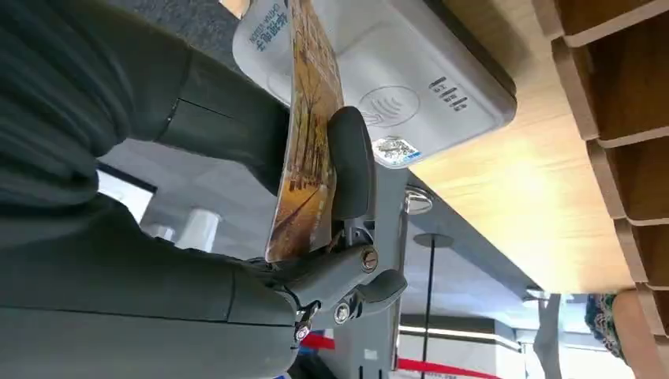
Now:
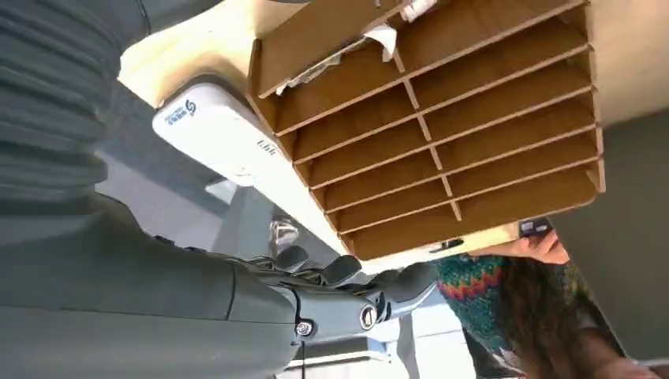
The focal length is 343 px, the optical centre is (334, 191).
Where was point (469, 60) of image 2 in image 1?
out of view
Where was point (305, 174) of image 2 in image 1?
[615, 188]
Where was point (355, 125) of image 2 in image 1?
out of view
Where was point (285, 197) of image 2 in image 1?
[453, 186]
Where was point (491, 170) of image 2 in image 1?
out of view
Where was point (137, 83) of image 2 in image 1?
out of view
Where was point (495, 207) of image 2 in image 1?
out of view
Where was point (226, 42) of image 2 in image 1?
out of view
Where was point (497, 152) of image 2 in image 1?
out of view
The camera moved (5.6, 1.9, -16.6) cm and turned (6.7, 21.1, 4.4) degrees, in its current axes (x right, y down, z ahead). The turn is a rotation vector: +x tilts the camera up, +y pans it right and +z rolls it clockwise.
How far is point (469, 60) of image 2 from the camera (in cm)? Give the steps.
Same point in image 1: out of view, so can't triangulate
Estimated depth: about 22.0 cm
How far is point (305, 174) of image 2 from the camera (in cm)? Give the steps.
Same point in image 1: (615, 188)
Lens distortion: small
Corrected for the turn = (615, 188) rotated by (-6.7, -21.1, -4.4) degrees = (448, 212)
Shift in x = 448 - 305 = 143 px
Pixels from centre = 448 - 334 = 114 px
Depth = (focal length * move right - pixels from centre * move ahead) / shift = (343 * 5.6 - 114 * (-16.6)) / 143 = (1920.8 - (-1892.4)) / 143 = 3813.2 / 143 = 26.7 cm
